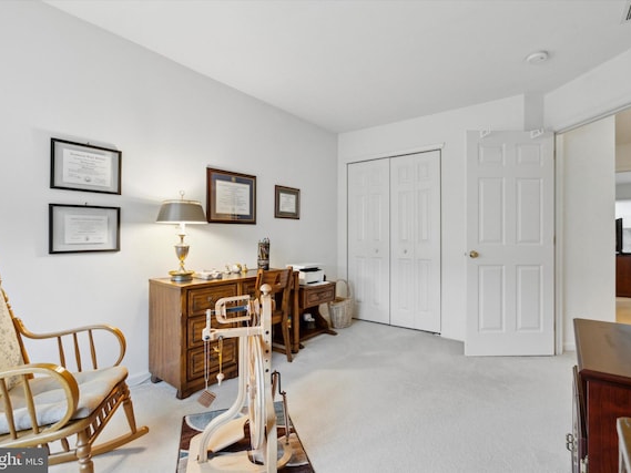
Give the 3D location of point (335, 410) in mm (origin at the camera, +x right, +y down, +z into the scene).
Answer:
(131, 1114, 2024)

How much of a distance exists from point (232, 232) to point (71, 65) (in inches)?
64.6

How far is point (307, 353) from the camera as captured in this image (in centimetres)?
302

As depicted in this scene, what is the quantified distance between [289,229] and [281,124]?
3.91 feet

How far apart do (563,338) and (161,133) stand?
4124 millimetres

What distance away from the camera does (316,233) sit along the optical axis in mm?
4076

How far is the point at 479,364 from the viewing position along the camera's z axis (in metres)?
2.72

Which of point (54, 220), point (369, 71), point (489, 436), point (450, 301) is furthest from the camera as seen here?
point (450, 301)

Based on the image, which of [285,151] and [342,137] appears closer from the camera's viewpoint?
[285,151]

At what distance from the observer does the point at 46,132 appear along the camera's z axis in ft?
6.62

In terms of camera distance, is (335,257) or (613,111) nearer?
(613,111)

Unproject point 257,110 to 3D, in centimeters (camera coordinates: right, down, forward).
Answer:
(-59, -131, 331)

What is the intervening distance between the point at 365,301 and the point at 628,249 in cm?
697

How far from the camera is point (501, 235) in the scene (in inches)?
117

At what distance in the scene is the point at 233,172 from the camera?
3092 mm

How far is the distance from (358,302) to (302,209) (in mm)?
1466

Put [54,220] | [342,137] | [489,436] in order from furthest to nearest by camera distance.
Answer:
[342,137], [54,220], [489,436]

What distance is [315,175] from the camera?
406cm

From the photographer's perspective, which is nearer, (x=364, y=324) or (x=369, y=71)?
(x=369, y=71)

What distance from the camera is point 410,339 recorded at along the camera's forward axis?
3407 millimetres

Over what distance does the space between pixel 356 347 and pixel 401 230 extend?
1511mm

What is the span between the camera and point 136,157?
2427 mm

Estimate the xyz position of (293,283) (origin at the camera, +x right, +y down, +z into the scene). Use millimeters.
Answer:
(-210, 451, 3074)
